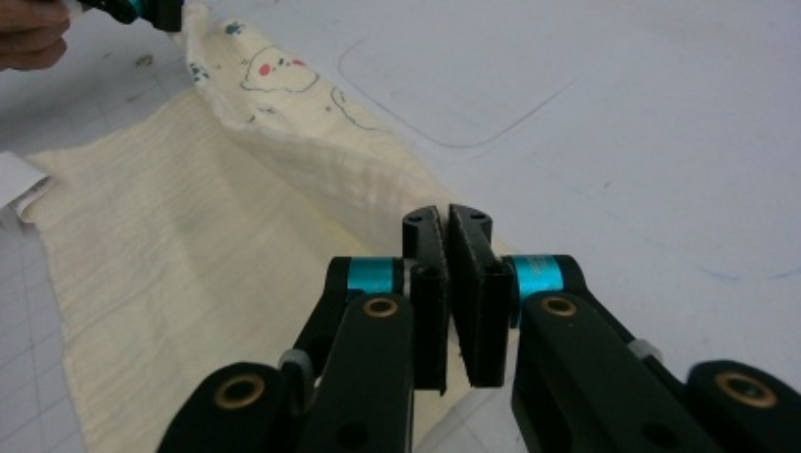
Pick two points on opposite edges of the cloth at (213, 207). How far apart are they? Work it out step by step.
True span ≈ 19.8 cm
Edges: (64, 353), (336, 88)
Apparent span = √((336 − 64)² + (353 − 88)²) = 380 px
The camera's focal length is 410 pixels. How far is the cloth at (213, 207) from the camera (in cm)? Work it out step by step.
Distance = focal length × true span ÷ apparent span = 410 × 19.8 ÷ 380 = 21.4 cm
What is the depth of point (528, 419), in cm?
7.1
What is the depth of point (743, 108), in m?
0.20
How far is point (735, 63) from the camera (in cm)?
21.6
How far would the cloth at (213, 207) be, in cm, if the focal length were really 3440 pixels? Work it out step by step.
Distance = focal length × true span ÷ apparent span = 3440 × 19.8 ÷ 380 = 179.2 cm
